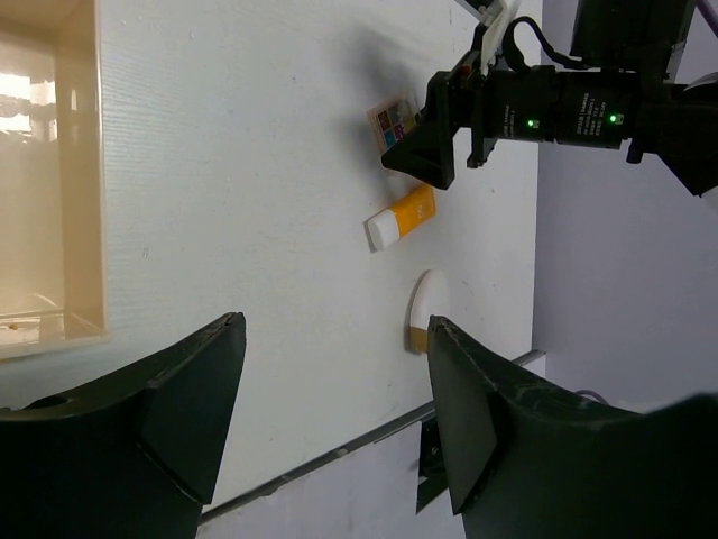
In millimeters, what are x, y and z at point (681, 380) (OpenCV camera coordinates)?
(511, 164, 673)

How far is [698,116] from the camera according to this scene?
11.31 inches

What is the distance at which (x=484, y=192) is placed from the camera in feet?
1.997

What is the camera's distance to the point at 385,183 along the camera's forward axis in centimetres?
45.9

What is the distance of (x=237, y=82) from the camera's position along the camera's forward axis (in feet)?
1.081

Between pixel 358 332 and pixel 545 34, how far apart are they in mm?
651

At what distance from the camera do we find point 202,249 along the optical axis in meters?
0.320

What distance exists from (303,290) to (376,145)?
0.550ft

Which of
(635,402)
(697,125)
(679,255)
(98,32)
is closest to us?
(98,32)

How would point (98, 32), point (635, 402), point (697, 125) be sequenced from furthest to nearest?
point (635, 402) → point (697, 125) → point (98, 32)

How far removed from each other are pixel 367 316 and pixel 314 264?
0.090 meters

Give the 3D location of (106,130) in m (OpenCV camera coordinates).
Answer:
(-0.150, -0.088, 0.268)

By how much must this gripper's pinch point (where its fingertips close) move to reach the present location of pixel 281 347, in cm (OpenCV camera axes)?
(-5.4, 4.6, 22.8)

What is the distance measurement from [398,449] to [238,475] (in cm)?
21.3

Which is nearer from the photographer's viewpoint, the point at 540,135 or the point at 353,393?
the point at 540,135

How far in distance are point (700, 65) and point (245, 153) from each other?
2.203ft

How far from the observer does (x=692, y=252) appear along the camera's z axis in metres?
0.645

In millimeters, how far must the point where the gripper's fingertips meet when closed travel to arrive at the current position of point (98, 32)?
175

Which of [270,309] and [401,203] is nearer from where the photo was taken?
[270,309]

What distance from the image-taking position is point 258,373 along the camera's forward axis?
14.28 inches

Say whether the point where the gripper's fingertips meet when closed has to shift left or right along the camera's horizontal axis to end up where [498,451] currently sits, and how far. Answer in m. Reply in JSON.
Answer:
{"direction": "right", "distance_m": 0.031}

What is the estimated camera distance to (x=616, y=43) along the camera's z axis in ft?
0.993

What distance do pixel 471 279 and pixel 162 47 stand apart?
1.495 ft

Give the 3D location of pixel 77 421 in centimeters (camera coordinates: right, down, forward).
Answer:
(-3.8, 2.1, 6.1)

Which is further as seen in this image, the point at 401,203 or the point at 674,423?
the point at 401,203

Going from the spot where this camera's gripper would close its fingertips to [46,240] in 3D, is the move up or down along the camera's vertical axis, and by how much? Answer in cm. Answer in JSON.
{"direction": "up", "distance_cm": 3.6}

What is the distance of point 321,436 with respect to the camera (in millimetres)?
421
